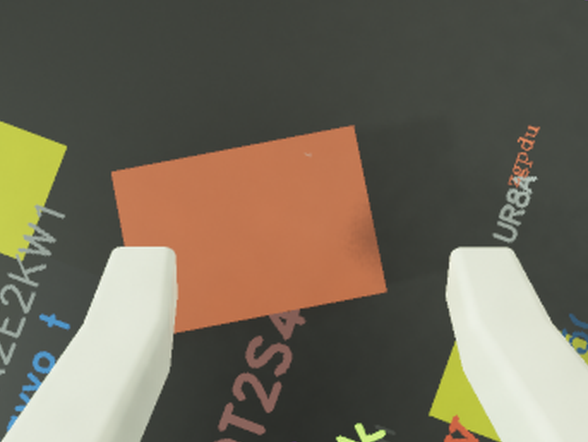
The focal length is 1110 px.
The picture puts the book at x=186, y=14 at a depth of twenty-five centimetres.
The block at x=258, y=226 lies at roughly twenty-two centimetres from the camera.
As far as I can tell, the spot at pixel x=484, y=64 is twenty-five centimetres from the camera.
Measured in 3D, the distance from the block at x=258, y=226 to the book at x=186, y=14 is six centimetres.
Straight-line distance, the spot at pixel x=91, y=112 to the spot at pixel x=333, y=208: six centimetres.
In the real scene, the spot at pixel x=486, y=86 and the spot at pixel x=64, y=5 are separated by ten centimetres, point to point.
